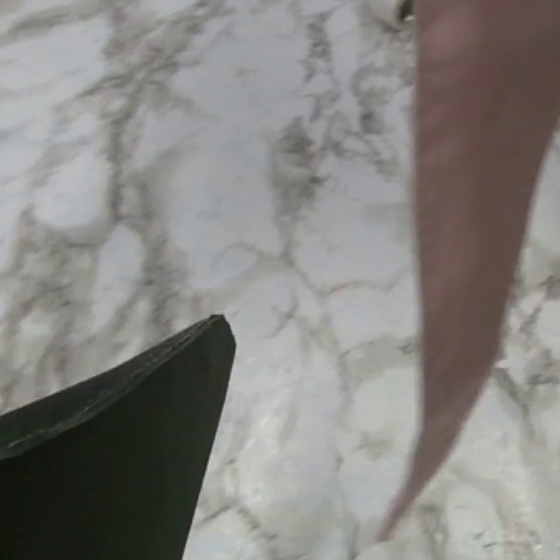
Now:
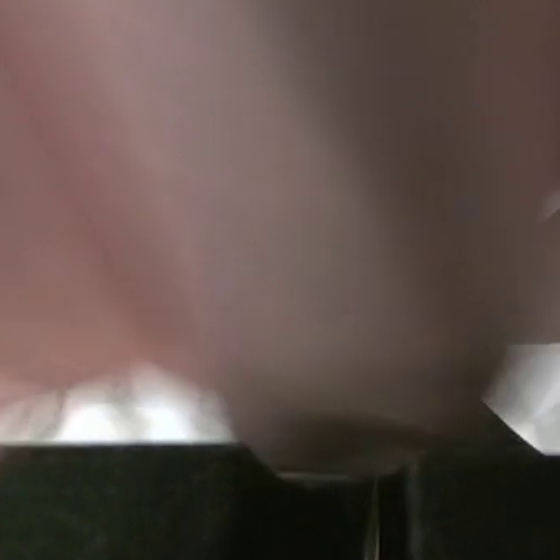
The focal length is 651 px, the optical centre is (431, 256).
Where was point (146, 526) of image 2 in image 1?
on the gripper
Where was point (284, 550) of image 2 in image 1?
on the gripper
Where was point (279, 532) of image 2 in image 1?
on the gripper
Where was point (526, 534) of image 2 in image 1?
on the gripper
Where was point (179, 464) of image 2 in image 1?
on the gripper
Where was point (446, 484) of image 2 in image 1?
on the gripper
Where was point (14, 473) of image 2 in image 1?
on the gripper
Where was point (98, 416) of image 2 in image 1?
out of view
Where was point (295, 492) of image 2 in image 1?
on the gripper
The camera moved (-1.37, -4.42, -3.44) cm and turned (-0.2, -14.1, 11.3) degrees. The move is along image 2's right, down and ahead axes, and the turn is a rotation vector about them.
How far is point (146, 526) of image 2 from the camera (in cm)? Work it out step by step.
Same point in image 1: it moves with the camera, so can't triangulate
Depth by eye ≈ 3.1 cm
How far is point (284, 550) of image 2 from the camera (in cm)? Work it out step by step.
Same point in image 1: it moves with the camera, so can't triangulate
Depth by eye ≈ 4.2 cm
